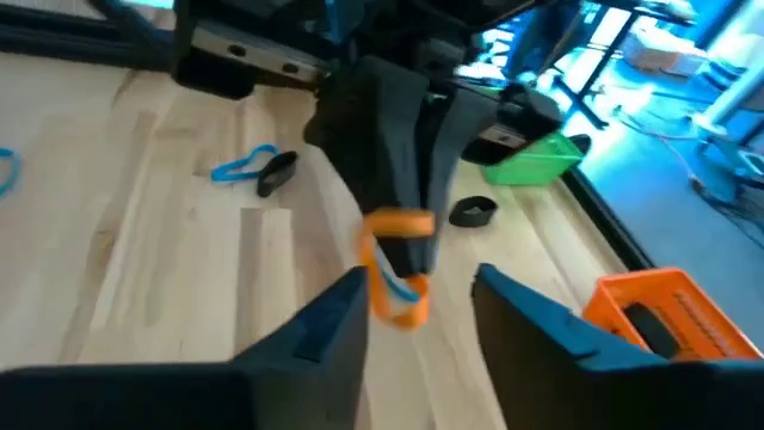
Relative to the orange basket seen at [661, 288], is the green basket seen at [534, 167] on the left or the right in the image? left
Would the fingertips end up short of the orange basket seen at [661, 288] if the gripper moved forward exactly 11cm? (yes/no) Yes
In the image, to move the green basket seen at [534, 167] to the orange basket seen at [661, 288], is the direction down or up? down
